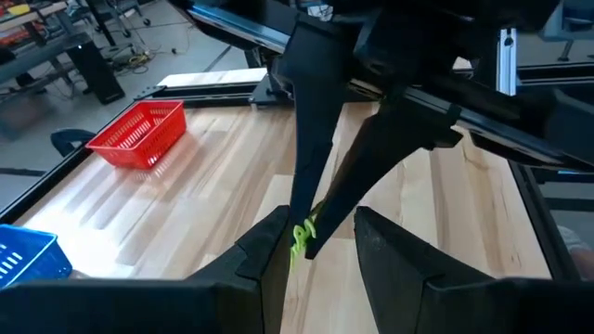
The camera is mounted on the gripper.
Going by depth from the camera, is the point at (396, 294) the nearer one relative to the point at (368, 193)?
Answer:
Yes
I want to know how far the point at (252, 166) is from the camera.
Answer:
Roughly 0.48 metres from the viewpoint.
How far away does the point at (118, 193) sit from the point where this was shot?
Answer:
I'd estimate 0.49 metres.
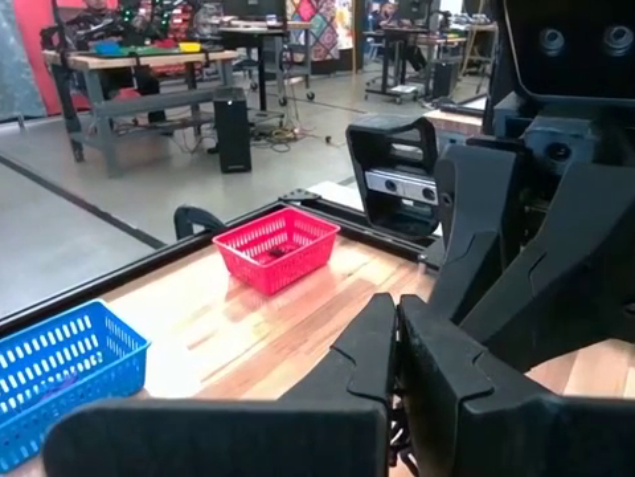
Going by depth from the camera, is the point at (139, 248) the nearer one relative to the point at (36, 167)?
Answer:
Yes
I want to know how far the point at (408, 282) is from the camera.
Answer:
Roughly 0.62 metres from the viewpoint.
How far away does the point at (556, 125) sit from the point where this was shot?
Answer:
I'd estimate 0.13 metres.
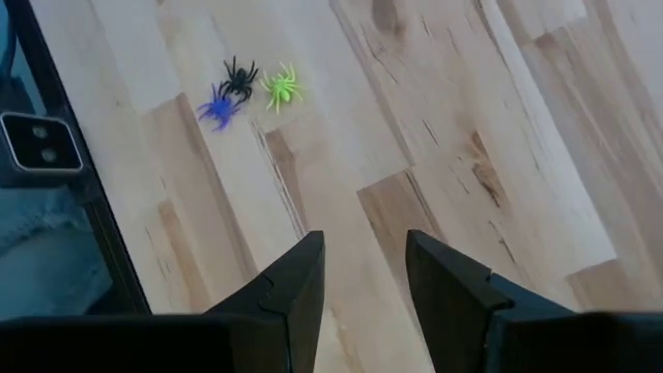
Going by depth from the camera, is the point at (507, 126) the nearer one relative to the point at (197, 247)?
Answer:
Yes
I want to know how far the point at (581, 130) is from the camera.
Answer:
Roughly 0.21 metres from the viewpoint.
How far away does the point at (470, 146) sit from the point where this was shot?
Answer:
I'd estimate 0.22 metres.
